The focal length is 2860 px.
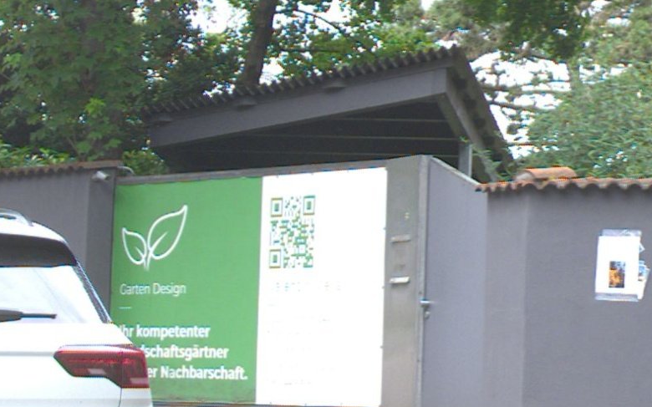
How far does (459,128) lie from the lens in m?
25.2

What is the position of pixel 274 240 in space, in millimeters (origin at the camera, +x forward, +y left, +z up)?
(23405, 421, -297)

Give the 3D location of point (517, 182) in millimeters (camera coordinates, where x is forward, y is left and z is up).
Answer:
(23248, -1557, 168)

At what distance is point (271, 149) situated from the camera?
26.2m

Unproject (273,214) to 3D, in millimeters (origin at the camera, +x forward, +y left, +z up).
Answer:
(23481, 425, -90)

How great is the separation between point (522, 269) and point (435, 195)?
181cm

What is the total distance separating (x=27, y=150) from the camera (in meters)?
28.9

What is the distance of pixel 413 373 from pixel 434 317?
50 cm

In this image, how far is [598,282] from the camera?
19.6 metres

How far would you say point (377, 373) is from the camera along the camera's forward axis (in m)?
22.3

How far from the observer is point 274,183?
924 inches

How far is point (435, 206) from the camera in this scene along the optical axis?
21711mm

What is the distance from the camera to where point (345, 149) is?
26.1 m

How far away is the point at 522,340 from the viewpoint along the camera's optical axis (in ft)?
65.6
